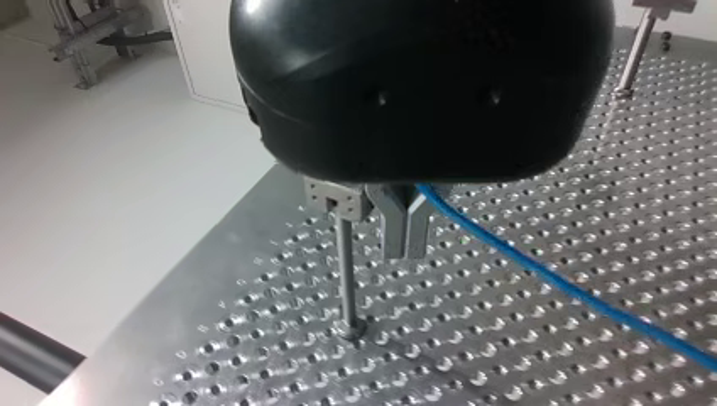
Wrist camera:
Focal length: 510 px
Operator: the post at (x=344, y=279) further than 17 cm from cam
Reply YES or NO.
Robot: YES
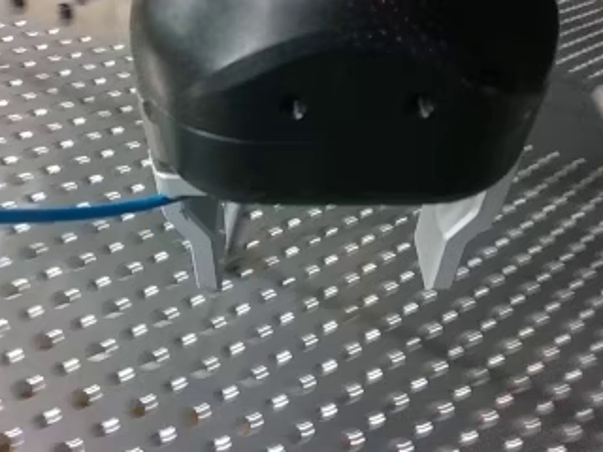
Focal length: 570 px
Operator: the perforated table at (x=110, y=375) further than 10 cm from cam
Reply YES or NO.
Robot: YES
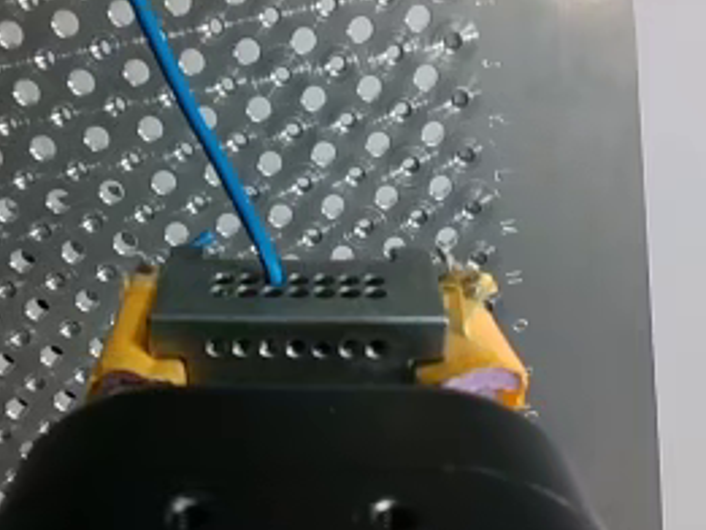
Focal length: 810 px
Operator: the surface at (x=252, y=90) further than 60 cm from cam
Reply YES or NO.
Robot: NO
